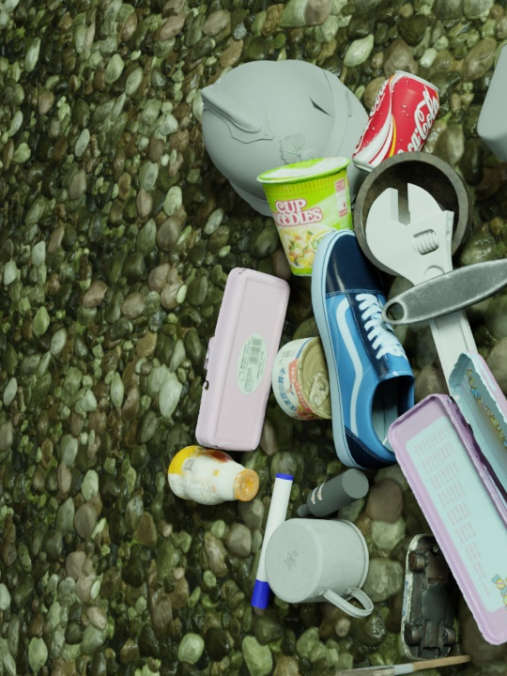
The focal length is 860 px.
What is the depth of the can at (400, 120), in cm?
89.1
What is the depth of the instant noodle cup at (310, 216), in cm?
90.6
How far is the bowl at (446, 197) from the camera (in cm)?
85.4
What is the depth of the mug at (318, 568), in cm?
84.8
